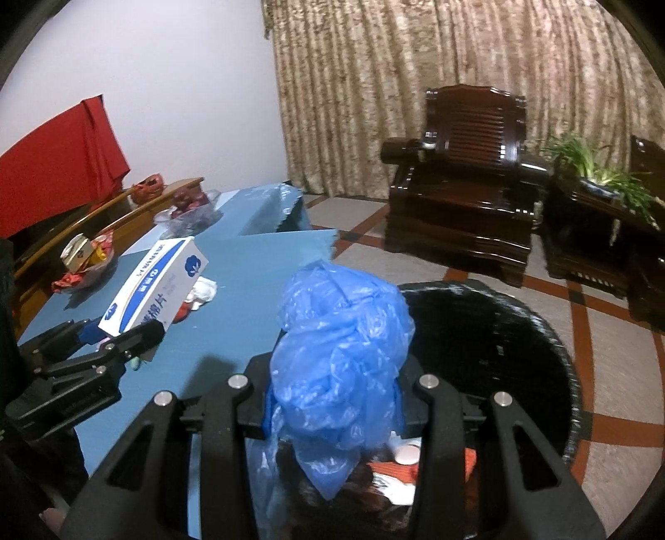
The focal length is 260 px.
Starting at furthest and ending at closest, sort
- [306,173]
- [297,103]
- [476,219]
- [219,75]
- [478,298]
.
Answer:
[306,173] > [297,103] > [219,75] > [476,219] > [478,298]

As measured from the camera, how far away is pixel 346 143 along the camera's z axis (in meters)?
2.095

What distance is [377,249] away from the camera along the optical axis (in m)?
1.480

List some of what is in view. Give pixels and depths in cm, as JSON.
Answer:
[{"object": "blue plastic bag", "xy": [342, 357], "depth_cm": 8.0}, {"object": "bin", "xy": [540, 332], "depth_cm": 23.3}]

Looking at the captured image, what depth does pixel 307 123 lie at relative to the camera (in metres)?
2.183

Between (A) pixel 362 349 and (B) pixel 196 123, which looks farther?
(B) pixel 196 123

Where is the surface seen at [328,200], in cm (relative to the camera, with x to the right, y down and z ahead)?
(-5.0, -68.1, 235.5)

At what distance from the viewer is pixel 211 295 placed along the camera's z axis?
1.429 ft

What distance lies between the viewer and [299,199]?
44.48 inches

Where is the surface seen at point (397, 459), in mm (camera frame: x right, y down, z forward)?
(109, 320, 337)

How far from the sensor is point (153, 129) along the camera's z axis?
1.330 metres

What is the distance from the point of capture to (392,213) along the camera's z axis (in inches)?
51.55

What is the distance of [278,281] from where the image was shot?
1.503 ft

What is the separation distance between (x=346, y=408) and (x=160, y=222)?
89.0 cm

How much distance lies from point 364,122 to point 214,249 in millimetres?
1879

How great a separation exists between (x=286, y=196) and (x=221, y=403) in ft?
3.618

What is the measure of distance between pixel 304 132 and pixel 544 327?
2563mm

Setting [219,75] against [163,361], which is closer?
[163,361]
